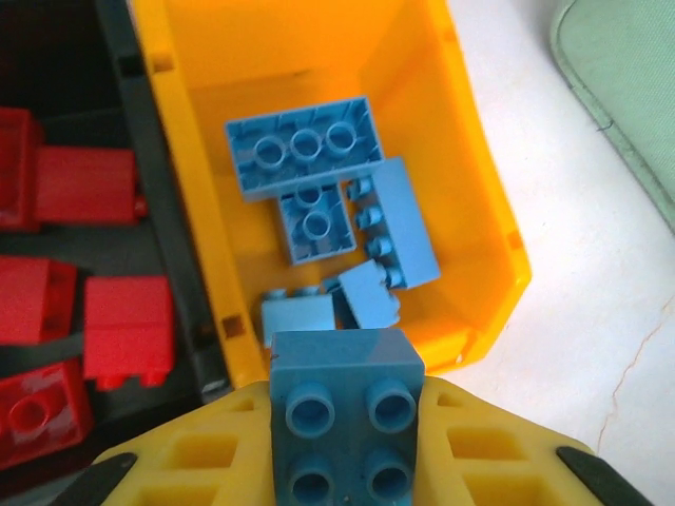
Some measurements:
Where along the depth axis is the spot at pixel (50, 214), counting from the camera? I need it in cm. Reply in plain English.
Estimated at 17 centimetres.

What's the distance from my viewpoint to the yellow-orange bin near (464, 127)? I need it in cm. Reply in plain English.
About 17 centimetres.

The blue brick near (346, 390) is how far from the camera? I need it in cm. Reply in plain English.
8 centimetres or so.

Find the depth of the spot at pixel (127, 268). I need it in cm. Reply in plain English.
I'd estimate 19 centimetres.

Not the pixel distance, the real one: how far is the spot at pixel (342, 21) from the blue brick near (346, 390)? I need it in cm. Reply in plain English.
Looks like 16 centimetres.

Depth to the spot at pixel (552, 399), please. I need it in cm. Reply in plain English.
That's 25 centimetres.

